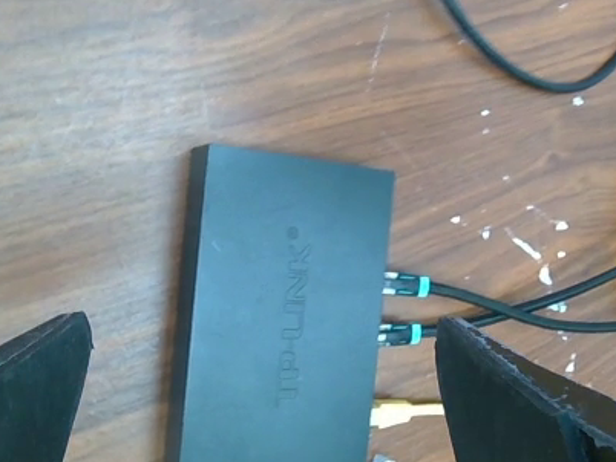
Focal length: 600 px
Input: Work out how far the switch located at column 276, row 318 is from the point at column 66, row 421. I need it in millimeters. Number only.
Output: 151
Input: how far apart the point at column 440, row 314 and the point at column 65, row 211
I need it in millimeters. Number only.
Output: 215
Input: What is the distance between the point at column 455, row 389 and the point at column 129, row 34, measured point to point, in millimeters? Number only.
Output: 213
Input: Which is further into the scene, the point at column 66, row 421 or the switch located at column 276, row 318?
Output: switch located at column 276, row 318
